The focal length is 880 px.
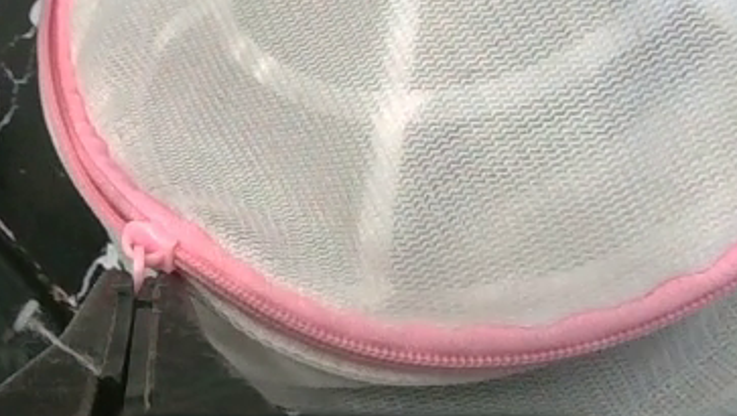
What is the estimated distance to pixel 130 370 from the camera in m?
0.095

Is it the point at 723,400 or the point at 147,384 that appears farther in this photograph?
the point at 723,400

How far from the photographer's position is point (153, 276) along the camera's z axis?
5.20 inches

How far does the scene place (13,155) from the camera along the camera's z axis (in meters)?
0.318

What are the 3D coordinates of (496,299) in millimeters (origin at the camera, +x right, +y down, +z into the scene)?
(17, 13, 130)

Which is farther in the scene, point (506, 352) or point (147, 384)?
point (506, 352)

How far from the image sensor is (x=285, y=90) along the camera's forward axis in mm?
140

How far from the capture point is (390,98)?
13.3cm

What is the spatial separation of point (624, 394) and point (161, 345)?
0.370 feet

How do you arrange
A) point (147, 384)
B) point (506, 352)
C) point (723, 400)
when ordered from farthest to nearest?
point (723, 400)
point (506, 352)
point (147, 384)

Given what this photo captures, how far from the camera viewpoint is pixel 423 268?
5.14 inches

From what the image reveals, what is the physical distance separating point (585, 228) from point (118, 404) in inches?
2.84

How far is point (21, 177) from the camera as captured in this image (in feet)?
1.032

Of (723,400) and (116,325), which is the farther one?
(723,400)

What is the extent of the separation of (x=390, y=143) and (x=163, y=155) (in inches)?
1.58

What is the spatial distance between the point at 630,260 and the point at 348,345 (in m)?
0.040

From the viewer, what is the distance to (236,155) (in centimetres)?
14.1

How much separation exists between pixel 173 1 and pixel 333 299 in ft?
0.203

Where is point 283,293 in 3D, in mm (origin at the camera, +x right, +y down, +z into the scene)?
(-13, 13, 133)

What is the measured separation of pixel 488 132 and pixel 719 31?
3.3 cm

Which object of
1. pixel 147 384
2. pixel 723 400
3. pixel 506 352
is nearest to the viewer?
pixel 147 384

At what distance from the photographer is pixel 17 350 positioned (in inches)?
11.94

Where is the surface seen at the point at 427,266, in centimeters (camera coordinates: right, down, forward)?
(0.8, 0.8, 13.0)
